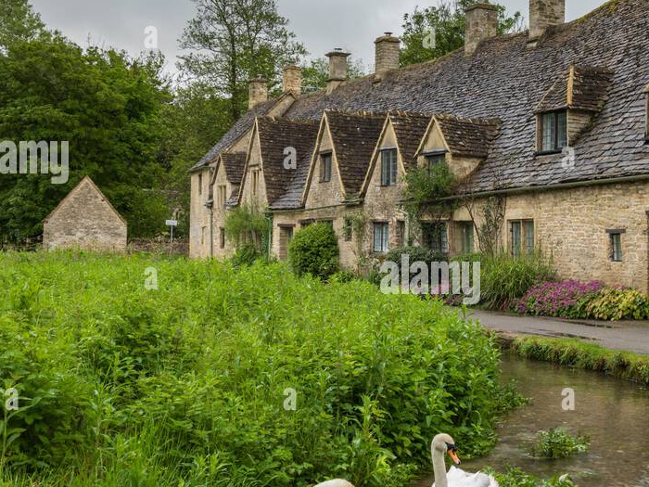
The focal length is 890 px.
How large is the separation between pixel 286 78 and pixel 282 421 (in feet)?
161

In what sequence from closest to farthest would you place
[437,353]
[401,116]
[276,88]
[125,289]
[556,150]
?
1. [437,353]
2. [125,289]
3. [556,150]
4. [401,116]
5. [276,88]

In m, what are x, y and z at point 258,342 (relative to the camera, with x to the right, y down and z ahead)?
(-0.69, 1.05, 9.51)

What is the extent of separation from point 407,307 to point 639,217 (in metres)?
10.4

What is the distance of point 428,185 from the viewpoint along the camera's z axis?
28844mm

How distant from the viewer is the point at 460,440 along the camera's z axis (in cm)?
983

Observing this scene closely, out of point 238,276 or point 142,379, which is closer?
point 142,379

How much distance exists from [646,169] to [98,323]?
1551cm

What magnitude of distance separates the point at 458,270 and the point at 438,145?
486cm

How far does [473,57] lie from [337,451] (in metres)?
31.2

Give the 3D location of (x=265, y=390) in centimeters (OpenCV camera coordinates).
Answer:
(-56, 141, 855)

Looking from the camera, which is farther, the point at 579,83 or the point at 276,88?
the point at 276,88

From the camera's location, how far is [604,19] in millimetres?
29888

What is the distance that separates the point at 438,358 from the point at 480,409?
2.86 ft

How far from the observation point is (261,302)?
12896 millimetres

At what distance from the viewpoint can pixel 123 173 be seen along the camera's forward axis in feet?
163

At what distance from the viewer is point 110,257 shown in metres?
24.6

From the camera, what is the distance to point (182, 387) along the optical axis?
8061mm

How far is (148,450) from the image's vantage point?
7.23 m

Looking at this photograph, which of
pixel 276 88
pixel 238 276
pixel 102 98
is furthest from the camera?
pixel 276 88

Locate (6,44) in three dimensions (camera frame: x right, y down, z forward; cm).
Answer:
(-1855, -1159, 5644)

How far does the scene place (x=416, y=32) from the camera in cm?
5741

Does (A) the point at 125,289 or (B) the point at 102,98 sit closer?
(A) the point at 125,289
